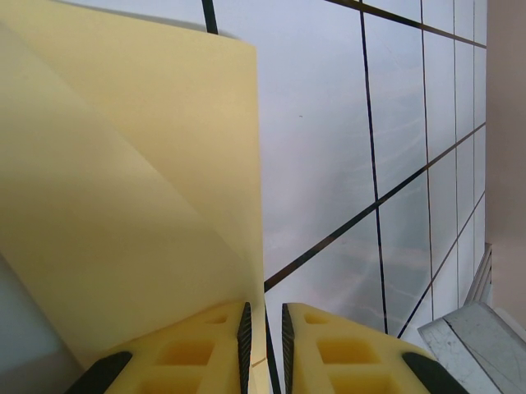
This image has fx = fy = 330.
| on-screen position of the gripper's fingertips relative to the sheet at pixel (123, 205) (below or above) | Below |
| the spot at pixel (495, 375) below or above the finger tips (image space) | Below |
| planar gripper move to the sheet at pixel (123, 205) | Left by 32 millimeters, then up by 39 millimeters |
